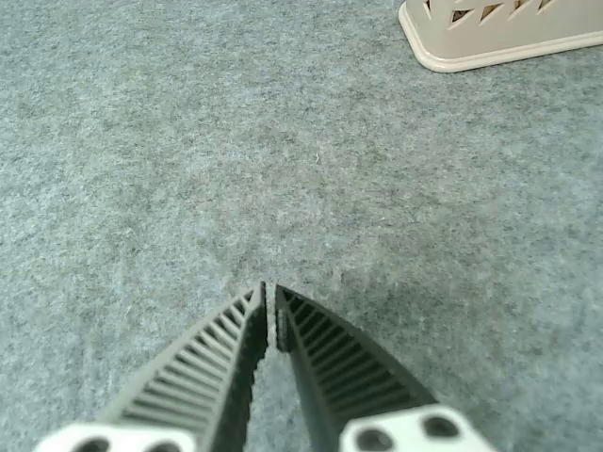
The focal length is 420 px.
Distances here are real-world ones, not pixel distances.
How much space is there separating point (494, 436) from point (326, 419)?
10.6 centimetres

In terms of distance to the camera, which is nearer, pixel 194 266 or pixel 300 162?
pixel 194 266

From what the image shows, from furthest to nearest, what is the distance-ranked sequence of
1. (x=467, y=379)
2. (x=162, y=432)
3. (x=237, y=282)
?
(x=237, y=282)
(x=467, y=379)
(x=162, y=432)

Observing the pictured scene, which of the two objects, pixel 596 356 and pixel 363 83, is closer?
pixel 596 356

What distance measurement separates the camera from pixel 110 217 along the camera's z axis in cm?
21.6

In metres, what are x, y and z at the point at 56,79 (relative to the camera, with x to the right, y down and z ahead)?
(-0.158, -0.096, 0.276)

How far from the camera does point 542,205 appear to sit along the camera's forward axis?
0.20 metres

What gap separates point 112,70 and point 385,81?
0.17 meters

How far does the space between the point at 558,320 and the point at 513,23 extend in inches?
5.83

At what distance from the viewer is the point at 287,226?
0.20 metres

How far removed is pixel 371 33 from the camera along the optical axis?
0.893 feet

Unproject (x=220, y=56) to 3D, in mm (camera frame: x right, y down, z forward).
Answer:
(-51, -110, 273)

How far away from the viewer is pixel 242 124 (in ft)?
0.79

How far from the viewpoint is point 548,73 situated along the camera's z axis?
0.24m

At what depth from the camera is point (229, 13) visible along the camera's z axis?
0.29 m

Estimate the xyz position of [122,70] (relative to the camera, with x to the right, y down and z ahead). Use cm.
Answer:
(-11.4, -10.1, 27.4)

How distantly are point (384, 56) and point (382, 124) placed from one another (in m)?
0.06

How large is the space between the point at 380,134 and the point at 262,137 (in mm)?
64

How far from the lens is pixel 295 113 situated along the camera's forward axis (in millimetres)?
243

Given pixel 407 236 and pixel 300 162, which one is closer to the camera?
pixel 407 236

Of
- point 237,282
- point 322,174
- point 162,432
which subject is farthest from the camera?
point 322,174

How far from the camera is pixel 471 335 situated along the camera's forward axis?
0.17m

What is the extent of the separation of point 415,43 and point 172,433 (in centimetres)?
25.6
